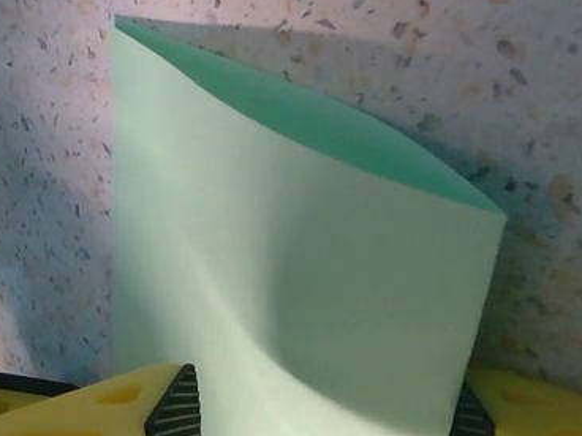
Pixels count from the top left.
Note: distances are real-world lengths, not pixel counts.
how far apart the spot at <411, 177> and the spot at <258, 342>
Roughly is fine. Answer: About 5 centimeters.
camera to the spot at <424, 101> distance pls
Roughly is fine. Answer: About 8 centimeters.
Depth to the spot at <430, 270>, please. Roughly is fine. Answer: About 10 centimeters.
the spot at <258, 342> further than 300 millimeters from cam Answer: No.
